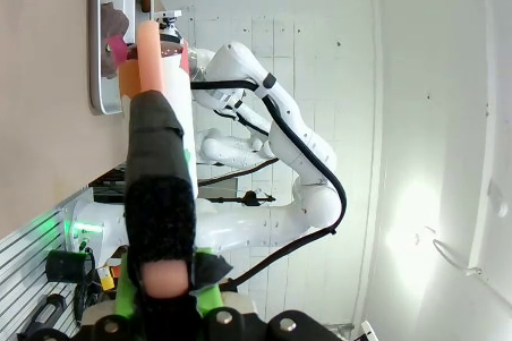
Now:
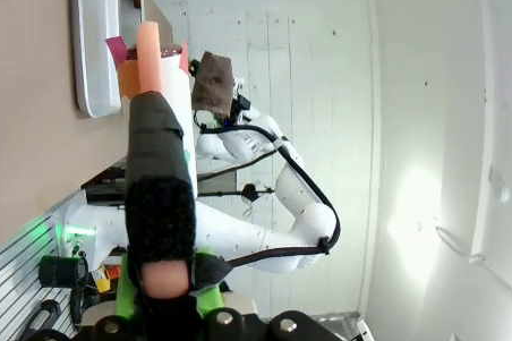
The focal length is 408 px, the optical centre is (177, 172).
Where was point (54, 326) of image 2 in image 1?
[57, 323]
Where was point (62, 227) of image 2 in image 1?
[70, 222]
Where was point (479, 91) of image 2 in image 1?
[481, 106]
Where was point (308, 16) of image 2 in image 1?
[314, 26]
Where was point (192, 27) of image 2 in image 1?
[198, 33]
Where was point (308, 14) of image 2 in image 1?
[314, 24]
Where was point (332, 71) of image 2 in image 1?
[335, 82]
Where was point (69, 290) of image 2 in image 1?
[74, 285]
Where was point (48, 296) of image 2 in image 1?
[53, 290]
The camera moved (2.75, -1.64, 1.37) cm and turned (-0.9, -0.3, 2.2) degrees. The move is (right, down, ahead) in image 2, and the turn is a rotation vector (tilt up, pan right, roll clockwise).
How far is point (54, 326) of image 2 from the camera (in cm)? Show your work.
Match in image 1: (57, 323)
Lens distortion: too large to triangulate
Depth by eye ≈ 96.6 cm
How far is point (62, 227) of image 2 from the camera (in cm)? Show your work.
Match in image 1: (70, 222)
Lens distortion: small
With the camera's turn undone = (70, 222) rotated by (0.9, 0.3, -2.2) degrees = (74, 219)
Disparity in x = 74 - 62 = 12 px
Pixels from centre = 74 - 177 = -103 px
Depth = (focal length * move right - pixels from centre * move ahead) / disparity = (408 * 2.75 - (-103) * 1.37) / 12 = (1122 - (-141.11)) / 12 = 1263.11 / 12 = 105.3 cm
